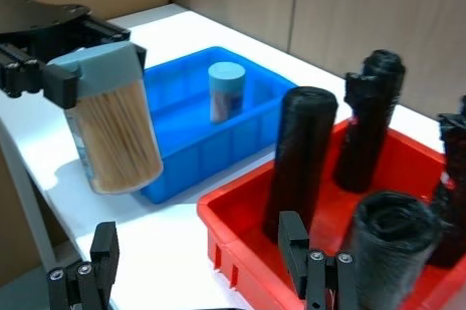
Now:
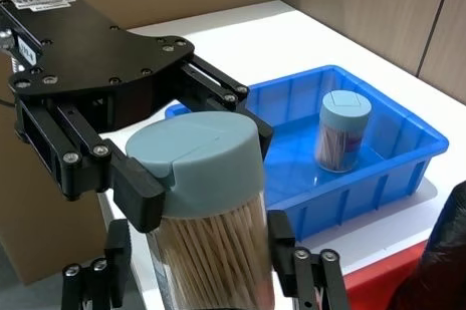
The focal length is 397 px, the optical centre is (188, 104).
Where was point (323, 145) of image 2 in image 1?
[215, 108]
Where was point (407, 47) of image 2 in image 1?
[277, 31]
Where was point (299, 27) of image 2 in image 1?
[193, 24]
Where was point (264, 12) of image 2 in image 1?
[161, 14]
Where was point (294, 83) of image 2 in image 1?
[187, 63]
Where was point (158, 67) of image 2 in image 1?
[65, 20]
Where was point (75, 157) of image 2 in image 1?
[15, 65]
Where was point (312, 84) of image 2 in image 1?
[202, 63]
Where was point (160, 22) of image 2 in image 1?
hidden
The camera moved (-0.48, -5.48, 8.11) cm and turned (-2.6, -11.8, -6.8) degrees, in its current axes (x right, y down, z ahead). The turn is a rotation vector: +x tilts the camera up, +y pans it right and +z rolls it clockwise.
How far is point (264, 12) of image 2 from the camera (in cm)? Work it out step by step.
In image 1: (161, 14)
Lens distortion: small
With the camera's turn undone = (161, 14) rotated by (2.6, 11.8, 6.8) degrees = (255, -4)
Shift in y = -4 - 12 = -16 px
Pixels from centre = -4 - 104 = -108 px
Depth = (focal length · move down - pixels from centre · move ahead) / shift = (397 · (-5.48) - (-108) · 8.11) / (-16) = (-2175.56 - (-875.88)) / (-16) = -1299.68 / (-16) = 81.2 cm
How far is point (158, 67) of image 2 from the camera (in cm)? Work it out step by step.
In image 1: (65, 20)
Lens distortion: small
With the camera's turn undone = (65, 20) rotated by (2.6, 11.8, 6.8) degrees = (161, -4)
Shift in y = -4 - 67 = -71 px
Pixels from centre = -4 - 104 = -108 px
Depth = (focal length · move down - pixels from centre · move ahead) / shift = (397 · (-5.48) - (-108) · 8.11) / (-71) = (-2175.56 - (-875.88)) / (-71) = -1299.68 / (-71) = 18.3 cm
